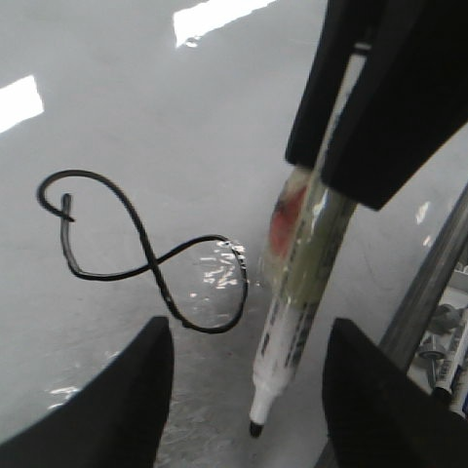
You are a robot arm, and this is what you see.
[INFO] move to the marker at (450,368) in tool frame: 19 centimeters right; 22 centimeters down; 27 centimeters forward.
